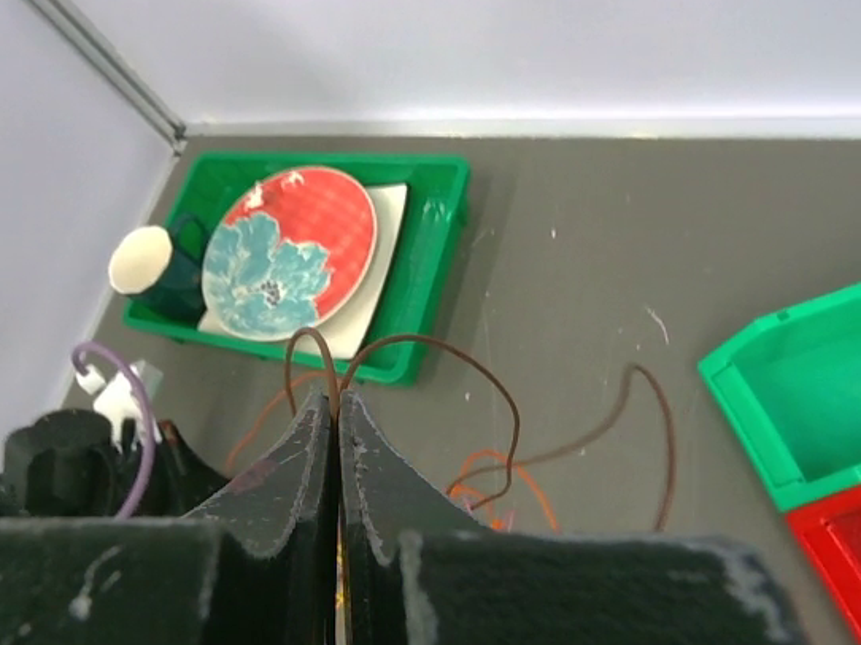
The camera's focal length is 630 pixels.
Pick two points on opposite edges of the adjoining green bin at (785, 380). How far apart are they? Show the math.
Actual size ≈ 12.3 cm
Opposite edges: (774, 313), (839, 492)
Apparent size = √((839 - 774)² + (492 - 313)²) = 190 px
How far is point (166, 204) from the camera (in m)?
0.907
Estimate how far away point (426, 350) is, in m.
0.625
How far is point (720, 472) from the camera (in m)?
0.480
